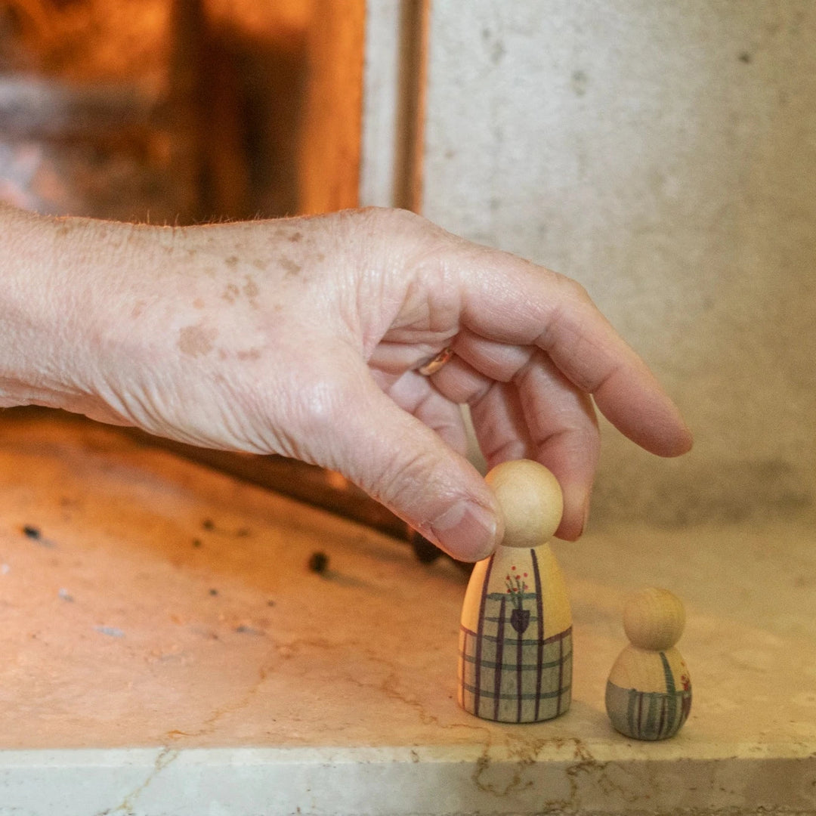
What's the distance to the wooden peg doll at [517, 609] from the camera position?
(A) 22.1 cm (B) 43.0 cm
(B) 43.0 cm
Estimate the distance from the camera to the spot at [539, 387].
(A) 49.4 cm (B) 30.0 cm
(A) 49.4 cm
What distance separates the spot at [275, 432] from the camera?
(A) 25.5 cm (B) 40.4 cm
(B) 40.4 cm
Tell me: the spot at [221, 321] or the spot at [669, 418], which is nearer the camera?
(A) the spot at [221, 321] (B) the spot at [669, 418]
(A) the spot at [221, 321]
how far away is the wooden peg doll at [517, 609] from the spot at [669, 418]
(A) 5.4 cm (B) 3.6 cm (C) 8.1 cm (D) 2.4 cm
(C) 8.1 cm
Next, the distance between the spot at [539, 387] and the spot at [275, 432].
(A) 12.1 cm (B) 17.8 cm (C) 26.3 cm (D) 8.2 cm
(A) 12.1 cm
